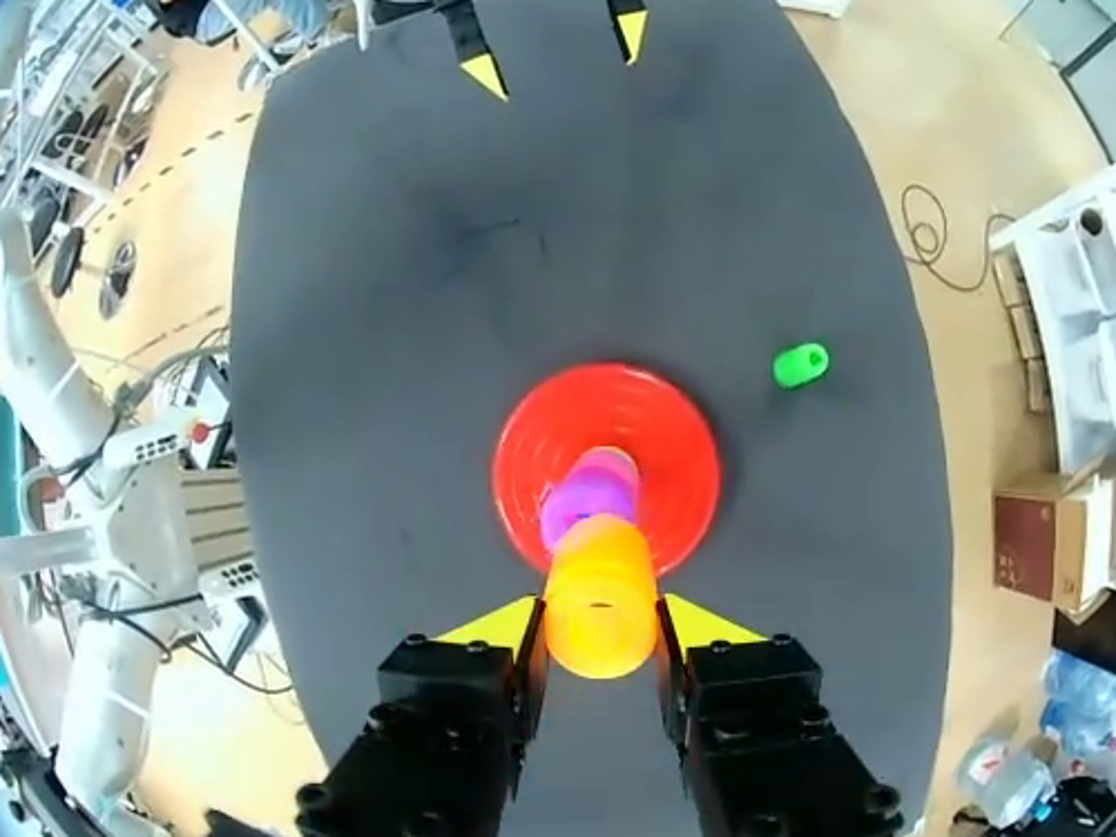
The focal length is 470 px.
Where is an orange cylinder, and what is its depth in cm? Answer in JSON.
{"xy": [601, 590], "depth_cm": 10.2}
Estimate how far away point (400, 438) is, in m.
0.366
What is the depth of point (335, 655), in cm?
36.4
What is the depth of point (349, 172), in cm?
36.9
